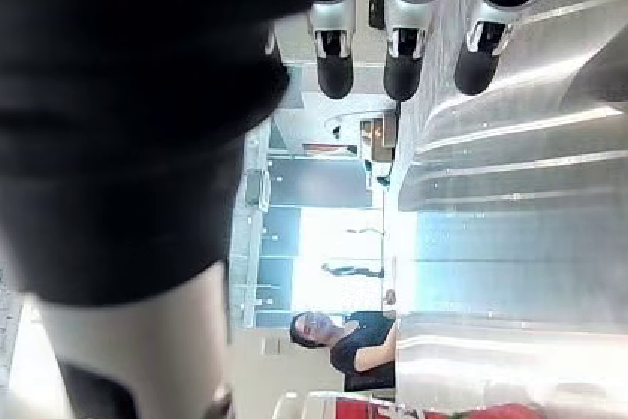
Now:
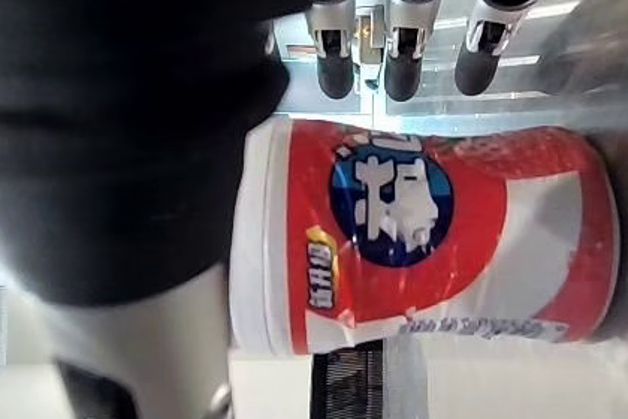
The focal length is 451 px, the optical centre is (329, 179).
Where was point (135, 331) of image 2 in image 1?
on the gripper
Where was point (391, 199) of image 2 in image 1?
moved
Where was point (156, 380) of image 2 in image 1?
on the gripper
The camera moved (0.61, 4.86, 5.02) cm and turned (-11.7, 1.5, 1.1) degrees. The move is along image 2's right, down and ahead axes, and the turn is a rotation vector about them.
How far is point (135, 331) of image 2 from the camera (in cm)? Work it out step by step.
Same point in image 1: it moves with the camera, so can't triangulate
Estimated depth ≈ 6.6 cm
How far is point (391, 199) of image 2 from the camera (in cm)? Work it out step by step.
Same point in image 1: it moved, so can't triangulate
Estimated depth ≈ 10.9 cm
